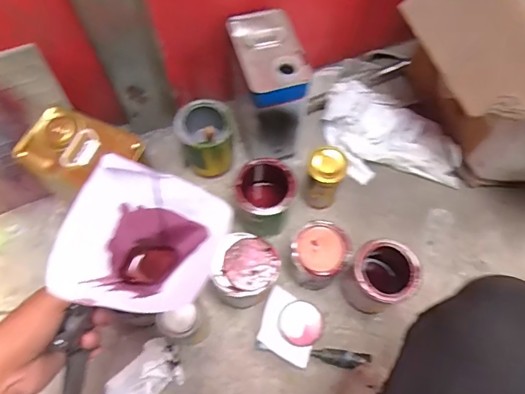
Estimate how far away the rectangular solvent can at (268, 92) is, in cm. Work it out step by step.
Opposite edges: (264, 9), (281, 159)
Actual span ≈ 28.6 cm
Apparent span = sqrt((281 - 264)^2 + (159 - 9)^2) = 151 px
Focal length ≈ 410 px
Distance = focal length * actual span / apparent span = 410 * 28.6 / 151 = 77.7 cm
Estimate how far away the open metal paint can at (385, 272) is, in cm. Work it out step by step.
Opposite edges: (342, 276), (421, 276)
Actual span ≈ 13.8 cm
Apparent span = 421 - 342 = 79 px
Distance = focal length * actual span / apparent span = 410 * 13.8 / 79 = 71.6 cm
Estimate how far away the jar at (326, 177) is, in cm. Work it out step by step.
Opposite edges: (330, 146), (321, 209)
Actual span ≈ 12.1 cm
Apparent span = sqrt((330 - 321)^2 + (209 - 146)^2) = 64 px
Distance = focal length * actual span / apparent span = 410 * 12.1 / 64 = 77.5 cm
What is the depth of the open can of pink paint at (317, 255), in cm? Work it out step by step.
Opposite edges: (320, 220), (320, 289)
Actual span ≈ 12.4 cm
Apparent span = 289 - 220 = 69 px
Distance = focal length * actual span / apparent span = 410 * 12.4 / 69 = 73.7 cm
